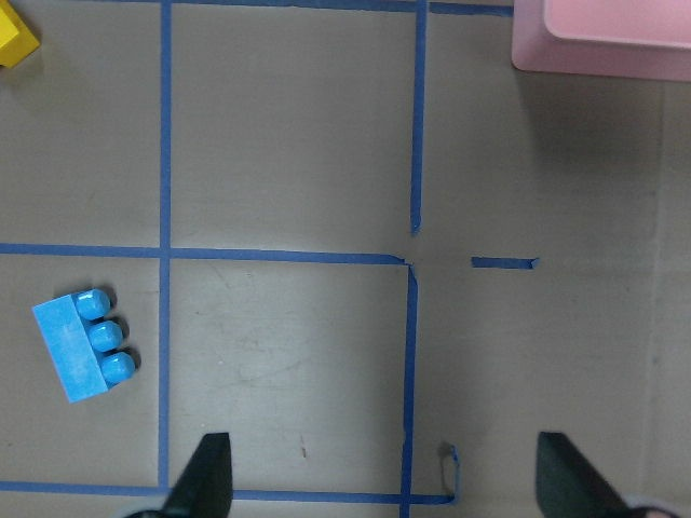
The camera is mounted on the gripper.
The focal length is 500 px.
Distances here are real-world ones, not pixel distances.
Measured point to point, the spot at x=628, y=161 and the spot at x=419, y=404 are 12.4 inches apart.
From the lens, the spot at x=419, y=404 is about 19.5 inches away.
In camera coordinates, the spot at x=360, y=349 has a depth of 19.4 inches.
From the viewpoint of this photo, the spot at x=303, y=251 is 19.1 inches away.
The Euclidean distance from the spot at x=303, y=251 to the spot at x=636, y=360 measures 13.7 inches.
